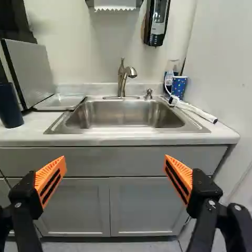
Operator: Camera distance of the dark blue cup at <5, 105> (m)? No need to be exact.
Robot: about 0.39 meters
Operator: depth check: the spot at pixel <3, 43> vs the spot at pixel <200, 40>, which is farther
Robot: the spot at pixel <200, 40>
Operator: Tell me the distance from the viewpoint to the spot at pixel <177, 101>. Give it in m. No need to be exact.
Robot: about 0.67 meters
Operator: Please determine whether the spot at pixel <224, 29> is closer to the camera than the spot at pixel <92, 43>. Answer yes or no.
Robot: yes
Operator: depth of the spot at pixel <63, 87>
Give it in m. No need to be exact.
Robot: about 0.84 meters
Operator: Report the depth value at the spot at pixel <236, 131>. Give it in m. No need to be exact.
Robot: about 0.47 meters
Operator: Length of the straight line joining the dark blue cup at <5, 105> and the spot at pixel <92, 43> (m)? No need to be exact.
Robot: about 0.62 meters
